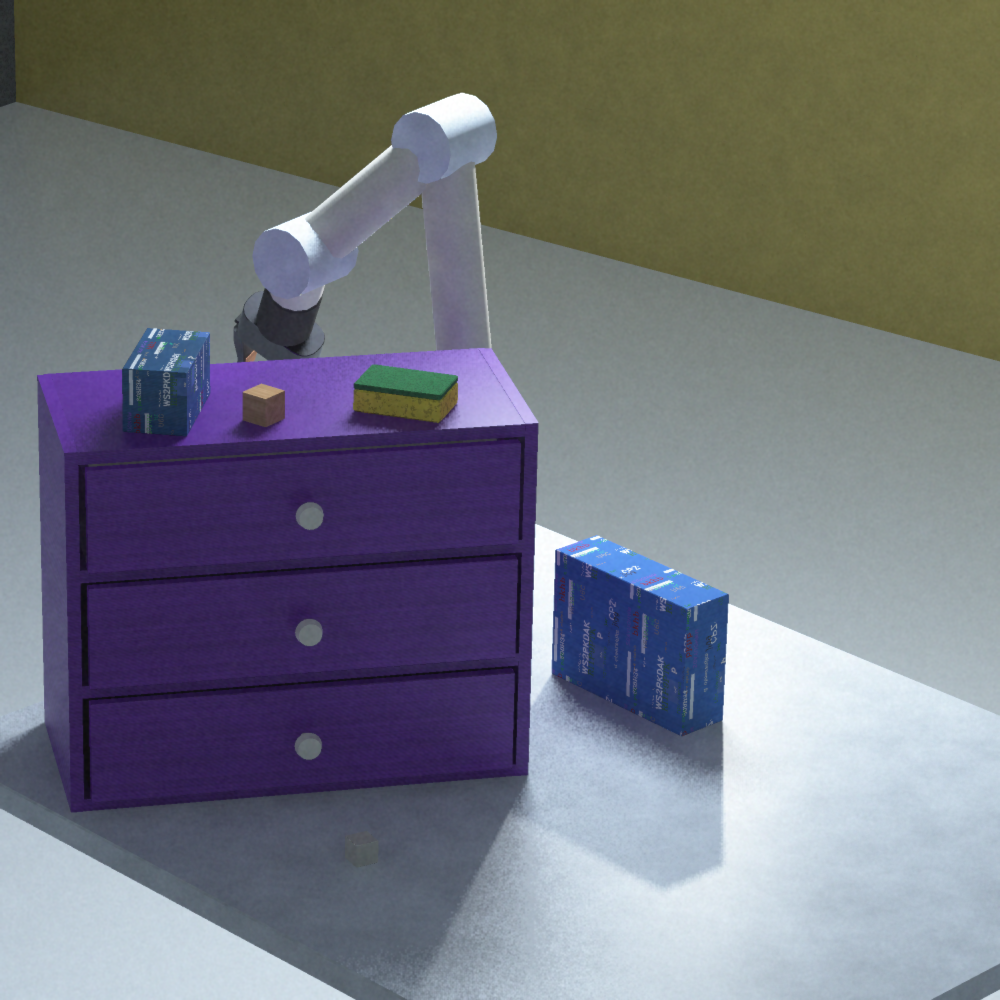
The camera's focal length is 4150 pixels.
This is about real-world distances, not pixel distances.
A straight line from point (303,228) to point (774,501) would be 2.79 metres long.
Taking depth into account, the sponge seen at (405,393) and point (85,781) are 0.52 metres apart.
The depth of the sponge seen at (405,393) is 4.16 metres.
